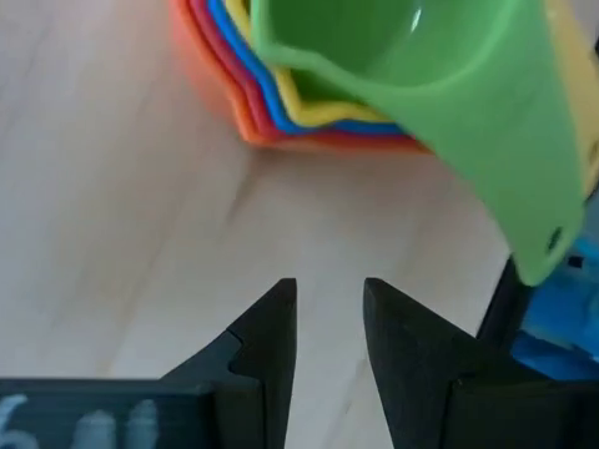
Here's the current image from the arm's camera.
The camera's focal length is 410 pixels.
Give me the range from the camera to point (204,358).
Answer:
Close to 6.4 centimeters.
Which one is more in the foreground, point (199,323) or point (442,348)?
Answer:
point (442,348)
Give me the range from the camera to point (389,100).
Answer:
Depth: 8.1 centimeters.
closest to cam between point (150,266) and point (418,407)?
Answer:
Looks like point (418,407).
